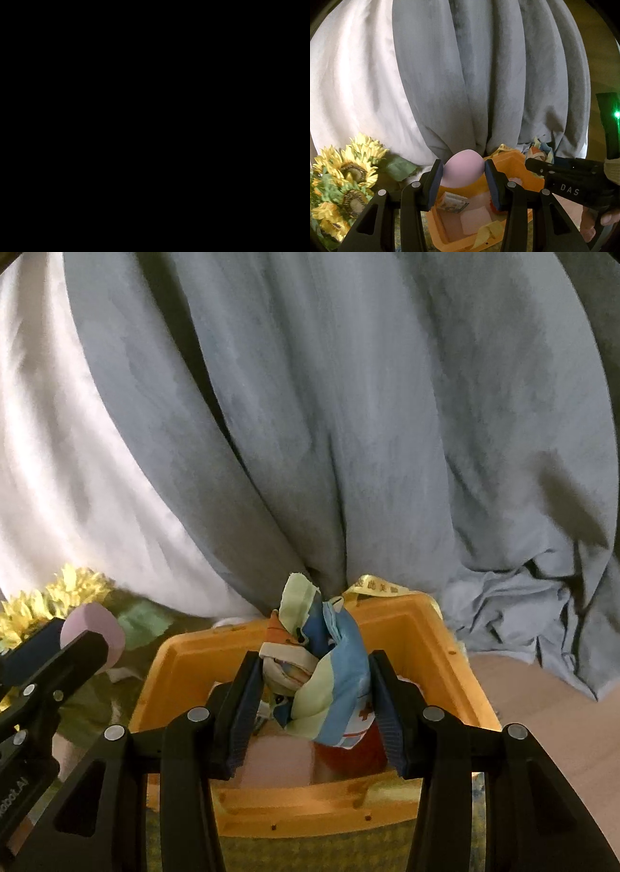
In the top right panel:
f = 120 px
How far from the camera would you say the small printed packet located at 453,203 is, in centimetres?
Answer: 26.2
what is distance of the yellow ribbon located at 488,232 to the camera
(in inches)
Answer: 4.9
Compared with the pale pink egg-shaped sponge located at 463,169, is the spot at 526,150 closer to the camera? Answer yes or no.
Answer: No
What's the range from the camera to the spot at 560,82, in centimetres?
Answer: 27.1
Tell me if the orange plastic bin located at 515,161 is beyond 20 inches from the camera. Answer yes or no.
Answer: No
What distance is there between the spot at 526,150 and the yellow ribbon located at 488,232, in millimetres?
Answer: 423
